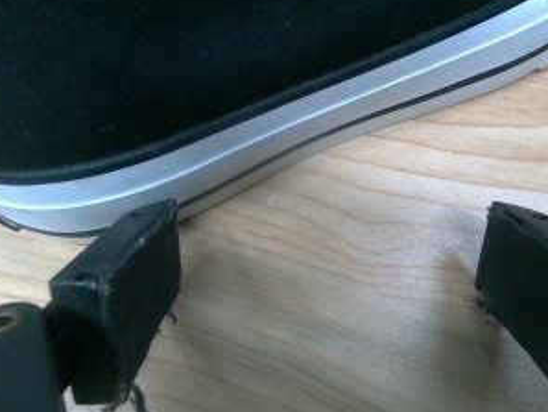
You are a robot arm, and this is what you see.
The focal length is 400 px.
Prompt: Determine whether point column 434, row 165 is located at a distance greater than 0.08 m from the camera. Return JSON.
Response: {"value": true}

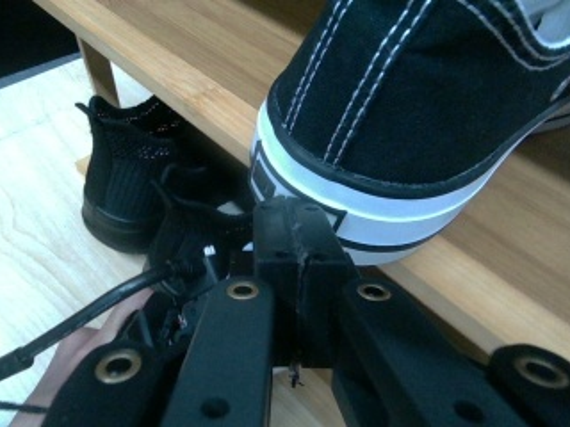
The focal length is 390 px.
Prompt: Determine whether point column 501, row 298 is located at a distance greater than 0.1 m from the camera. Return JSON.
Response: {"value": true}

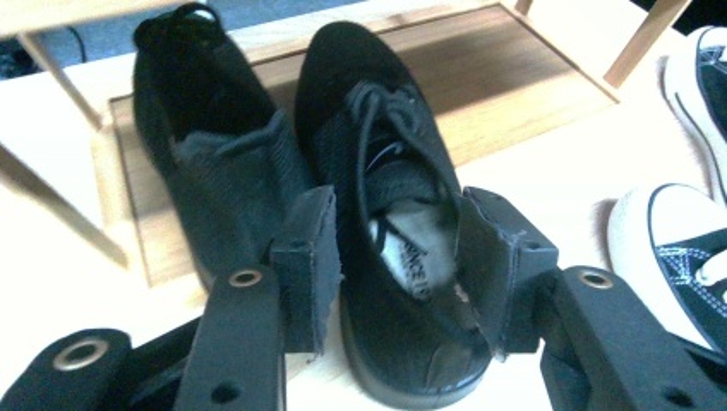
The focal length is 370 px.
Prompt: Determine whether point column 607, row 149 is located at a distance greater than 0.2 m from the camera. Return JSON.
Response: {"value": true}

